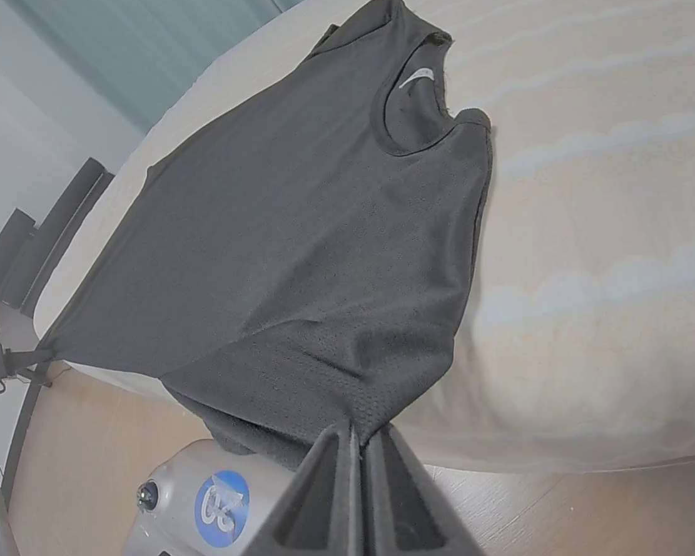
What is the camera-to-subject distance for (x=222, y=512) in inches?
12.88

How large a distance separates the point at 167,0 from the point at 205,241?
2.072 m

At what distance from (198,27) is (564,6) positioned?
2.088 metres

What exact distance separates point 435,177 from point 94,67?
2.821 metres

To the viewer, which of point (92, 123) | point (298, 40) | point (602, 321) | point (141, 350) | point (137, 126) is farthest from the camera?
point (137, 126)

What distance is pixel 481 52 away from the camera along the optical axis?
225mm

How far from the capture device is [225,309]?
218 mm

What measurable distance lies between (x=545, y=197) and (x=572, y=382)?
0.084 metres

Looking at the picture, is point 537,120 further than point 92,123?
No

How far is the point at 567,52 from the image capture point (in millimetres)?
173

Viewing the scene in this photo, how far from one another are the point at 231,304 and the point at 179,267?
0.110 m

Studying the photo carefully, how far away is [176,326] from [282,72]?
18.08 inches

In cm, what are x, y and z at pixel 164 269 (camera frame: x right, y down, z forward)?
(-18.7, -0.6, 30.6)

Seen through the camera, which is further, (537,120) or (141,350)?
(141,350)

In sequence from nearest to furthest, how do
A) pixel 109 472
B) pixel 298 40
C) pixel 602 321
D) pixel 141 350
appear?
pixel 602 321, pixel 141 350, pixel 298 40, pixel 109 472

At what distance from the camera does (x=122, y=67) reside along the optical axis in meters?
1.709

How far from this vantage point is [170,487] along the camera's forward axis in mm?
382

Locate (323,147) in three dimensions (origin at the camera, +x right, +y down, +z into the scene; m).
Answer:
(-0.020, -0.108, 0.256)

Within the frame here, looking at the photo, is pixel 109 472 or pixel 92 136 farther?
pixel 92 136

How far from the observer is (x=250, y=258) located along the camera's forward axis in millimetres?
232

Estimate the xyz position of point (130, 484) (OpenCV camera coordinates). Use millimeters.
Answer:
(-708, 686, 845)

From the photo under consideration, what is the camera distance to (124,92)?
1.904 meters

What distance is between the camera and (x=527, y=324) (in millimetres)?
120
